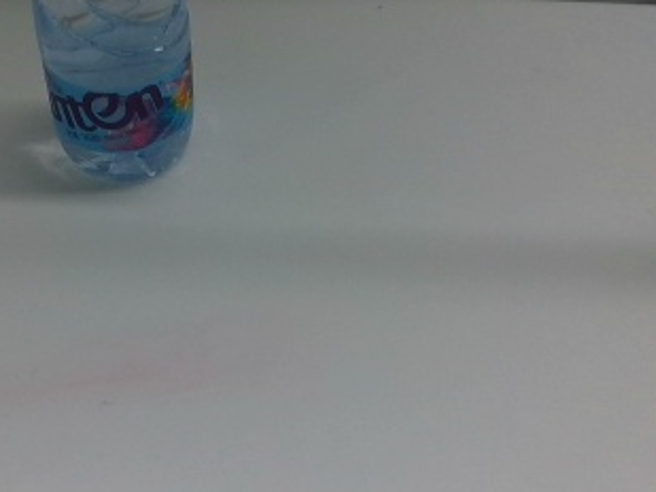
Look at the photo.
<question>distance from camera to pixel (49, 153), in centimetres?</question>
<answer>Estimated at 45.3 cm.</answer>
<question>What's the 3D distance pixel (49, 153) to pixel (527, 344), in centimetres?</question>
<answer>It comes to 23.6 cm.</answer>
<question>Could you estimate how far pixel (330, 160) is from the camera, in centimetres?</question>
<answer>I'd estimate 46.3 cm.</answer>
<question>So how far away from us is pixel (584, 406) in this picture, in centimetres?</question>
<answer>Its depth is about 38.6 cm.</answer>
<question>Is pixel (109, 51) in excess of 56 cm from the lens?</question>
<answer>no</answer>
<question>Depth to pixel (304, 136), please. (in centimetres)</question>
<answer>Close to 47.1 cm.</answer>
